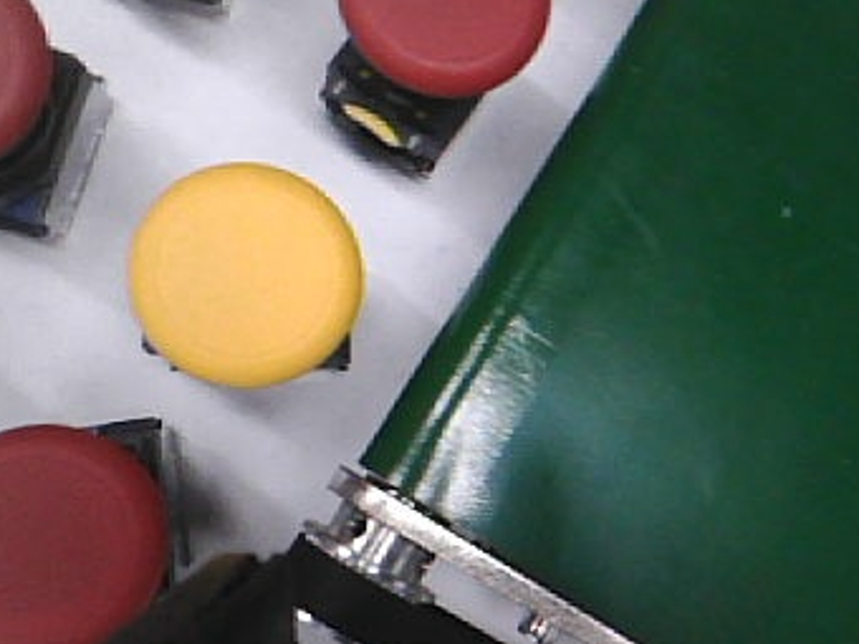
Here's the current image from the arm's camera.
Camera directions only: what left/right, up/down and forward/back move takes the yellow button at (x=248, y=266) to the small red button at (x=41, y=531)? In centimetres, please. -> Left: 3.0 centimeters, then down: 4.3 centimeters, then back: 1.0 centimeters.
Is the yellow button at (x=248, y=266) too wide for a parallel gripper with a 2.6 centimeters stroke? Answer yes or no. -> Yes.
